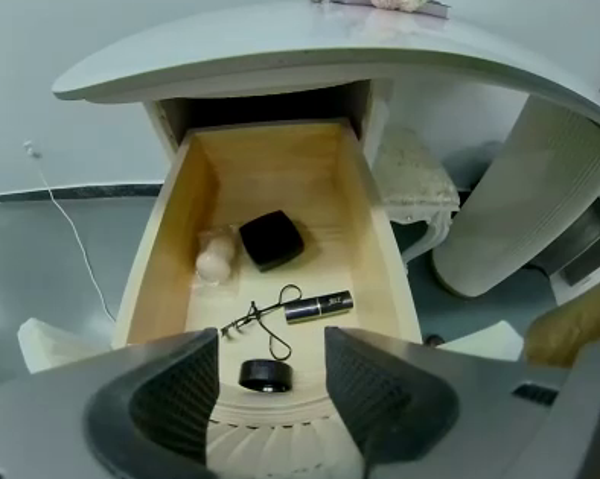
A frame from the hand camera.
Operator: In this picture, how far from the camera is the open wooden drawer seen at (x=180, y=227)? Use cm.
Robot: Maybe 23.2 cm.
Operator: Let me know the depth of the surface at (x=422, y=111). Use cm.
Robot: About 66.2 cm.
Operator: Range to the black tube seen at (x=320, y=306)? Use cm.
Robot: About 25.0 cm.
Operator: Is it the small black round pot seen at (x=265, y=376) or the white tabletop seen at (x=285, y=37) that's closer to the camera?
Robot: the white tabletop
